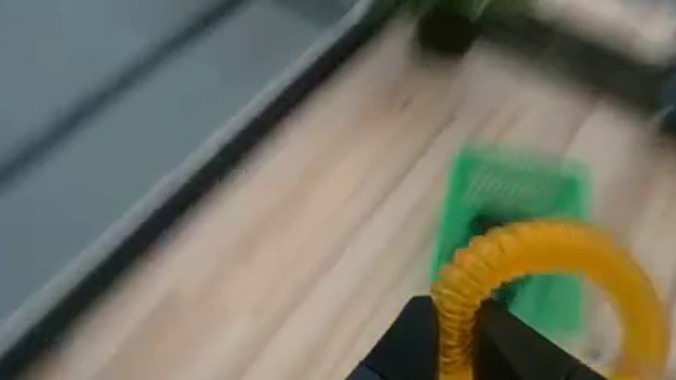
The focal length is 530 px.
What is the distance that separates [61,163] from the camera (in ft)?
5.232

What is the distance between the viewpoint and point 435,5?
48.7cm

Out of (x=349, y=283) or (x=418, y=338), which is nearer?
(x=418, y=338)

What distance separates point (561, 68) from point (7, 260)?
4.629 ft

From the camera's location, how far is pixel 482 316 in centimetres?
9.0

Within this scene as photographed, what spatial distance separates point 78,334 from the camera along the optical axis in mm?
426

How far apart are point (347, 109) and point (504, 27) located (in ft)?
0.686

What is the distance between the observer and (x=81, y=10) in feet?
6.411

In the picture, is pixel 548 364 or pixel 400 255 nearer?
pixel 548 364

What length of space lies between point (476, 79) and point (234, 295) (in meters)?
0.335

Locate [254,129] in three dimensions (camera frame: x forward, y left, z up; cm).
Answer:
(52.7, 7.7, 5.7)

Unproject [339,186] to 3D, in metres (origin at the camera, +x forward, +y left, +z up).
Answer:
(0.496, -0.003, 0.002)

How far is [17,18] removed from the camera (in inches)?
76.22

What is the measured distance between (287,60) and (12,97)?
0.816 metres

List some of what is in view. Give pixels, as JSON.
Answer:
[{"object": "orange spring keychain", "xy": [568, 288]}, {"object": "ring", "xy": [456, 298]}]

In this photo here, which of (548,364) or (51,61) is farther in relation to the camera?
(51,61)

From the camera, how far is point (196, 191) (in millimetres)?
491

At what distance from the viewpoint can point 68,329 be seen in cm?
42.8
